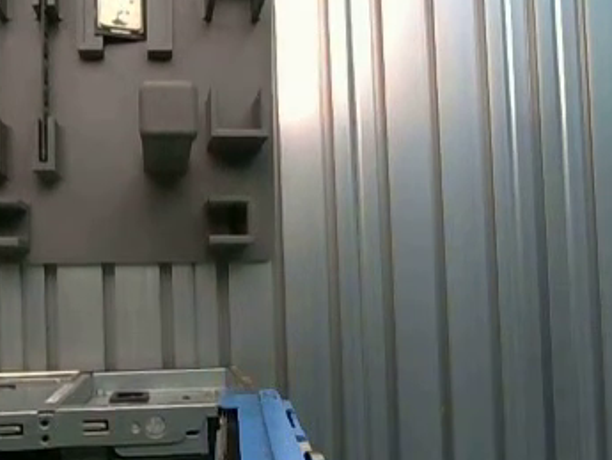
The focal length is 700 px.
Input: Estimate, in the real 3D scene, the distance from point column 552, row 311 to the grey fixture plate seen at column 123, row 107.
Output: 34.6 centimeters
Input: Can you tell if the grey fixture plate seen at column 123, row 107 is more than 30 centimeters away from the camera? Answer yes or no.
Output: Yes
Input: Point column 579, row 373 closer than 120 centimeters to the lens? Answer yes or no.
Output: Yes
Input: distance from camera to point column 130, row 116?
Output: 48.3 centimeters
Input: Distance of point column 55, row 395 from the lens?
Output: 34.8 centimeters
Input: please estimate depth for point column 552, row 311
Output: 53.9 centimeters
